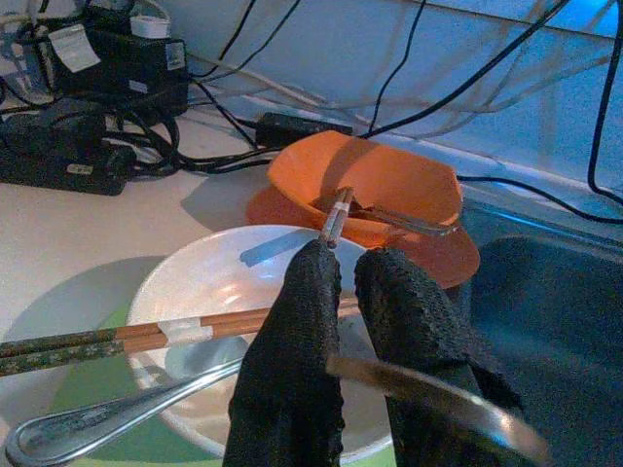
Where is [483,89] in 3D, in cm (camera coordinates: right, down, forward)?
(21.0, -17.8, 48.1)

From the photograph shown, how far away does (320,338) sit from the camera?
0.212 feet

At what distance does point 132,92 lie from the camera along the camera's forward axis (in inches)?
20.77

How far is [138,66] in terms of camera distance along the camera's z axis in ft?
1.684

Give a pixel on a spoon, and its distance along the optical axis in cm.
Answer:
(108, 419), 13.4 cm

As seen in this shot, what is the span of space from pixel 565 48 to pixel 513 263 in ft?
0.814

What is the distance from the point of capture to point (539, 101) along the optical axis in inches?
18.50

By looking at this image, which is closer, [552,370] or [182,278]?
[182,278]

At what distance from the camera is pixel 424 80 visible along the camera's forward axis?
0.494m

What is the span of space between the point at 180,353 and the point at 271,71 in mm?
467

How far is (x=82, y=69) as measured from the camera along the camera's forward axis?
1.669 feet

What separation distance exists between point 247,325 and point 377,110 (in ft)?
1.313

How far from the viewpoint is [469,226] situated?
1.520ft

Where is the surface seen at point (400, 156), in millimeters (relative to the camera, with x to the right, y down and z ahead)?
(100, -89, 448)

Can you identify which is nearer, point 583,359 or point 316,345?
point 316,345

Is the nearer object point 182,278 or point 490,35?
point 182,278

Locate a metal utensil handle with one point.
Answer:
[428, 390]

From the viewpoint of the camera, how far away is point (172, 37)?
58.1 centimetres

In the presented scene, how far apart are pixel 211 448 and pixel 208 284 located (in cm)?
12.1
